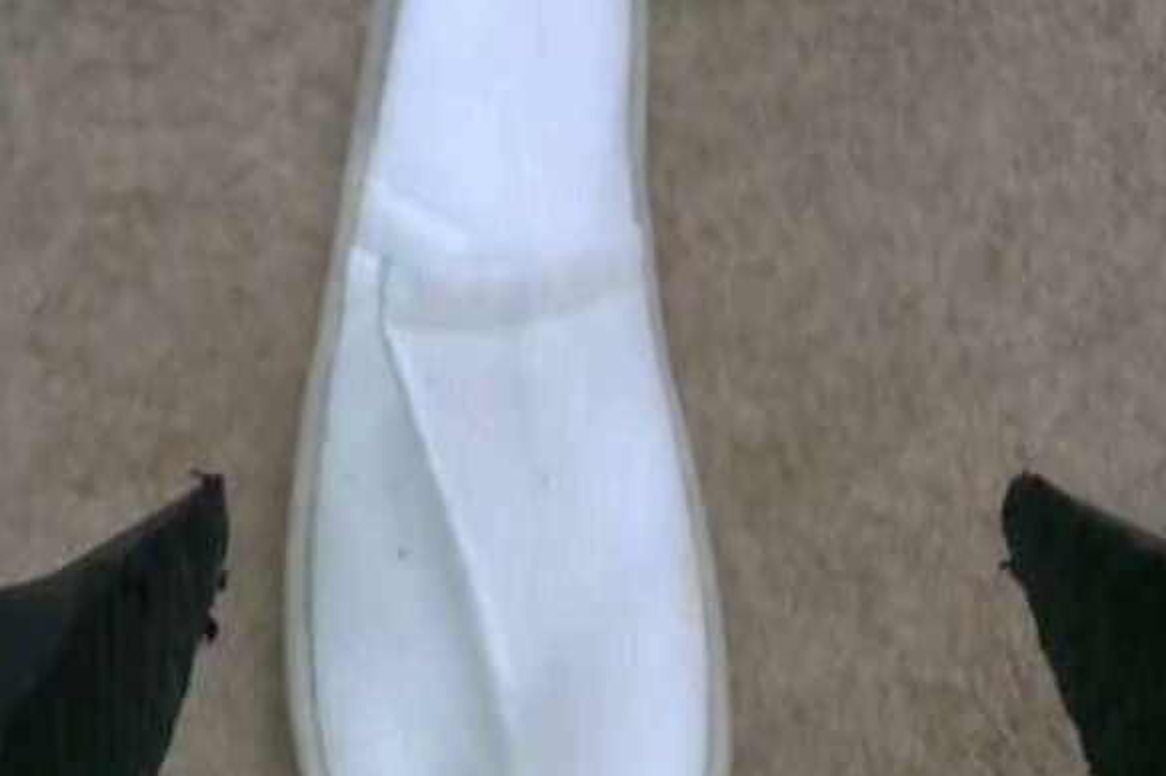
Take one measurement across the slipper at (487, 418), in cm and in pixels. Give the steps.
Actual size ~ 10.5 cm
Opposite edges: (298, 433), (679, 403)
Size in pixels = sqrt((679 - 298)**2 + (433 - 403)**2) = 382 px
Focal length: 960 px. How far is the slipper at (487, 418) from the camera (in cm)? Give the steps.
Distance from the camera = focal length * actual size / size in pixels = 960 * 10.5 / 382 = 26.4 cm
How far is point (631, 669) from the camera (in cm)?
23.3
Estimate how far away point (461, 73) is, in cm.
27.8
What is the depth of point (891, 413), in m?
0.305
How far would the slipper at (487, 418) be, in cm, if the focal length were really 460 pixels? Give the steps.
Distance from the camera = focal length * actual size / size in pixels = 460 * 10.5 / 382 = 12.6 cm
